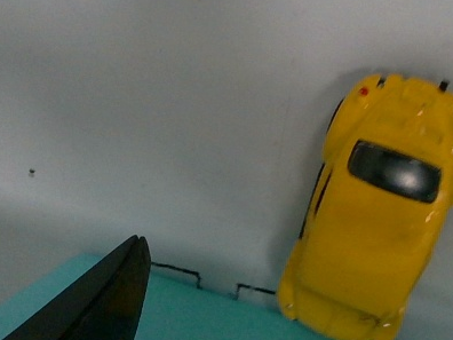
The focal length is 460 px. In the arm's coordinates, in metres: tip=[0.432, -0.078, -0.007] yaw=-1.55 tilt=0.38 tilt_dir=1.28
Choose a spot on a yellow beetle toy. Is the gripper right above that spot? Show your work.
Yellow beetle toy: at (382, 218)
Going straight down, the gripper lands at: (352, 183)
Error right in the image ~ 0.010 m
Error up in the image ~ -0.007 m
Image right, in the arm's axes = (cos(yaw), sin(yaw)) = (cos(-1.55), sin(-1.55)) = (0.021, -1.000)
Image up, in the arm's axes = (-sin(yaw), cos(yaw)) = (1.000, 0.021)
Move = error right * image right + error up * image up = 0.010 * (0.021, -1.000) + (-0.007) * (1.000, 0.021) = (-0.007, -0.010) m
New position = tip + move = (0.432, -0.078) + (-0.007, -0.010) = (0.425, -0.088) m
Distance to move = sqrt((-0.007)**2 + (-0.010)**2) = 0.012 m
Lined up (within 0.02 m)? 0.012 < 0.02, so yes
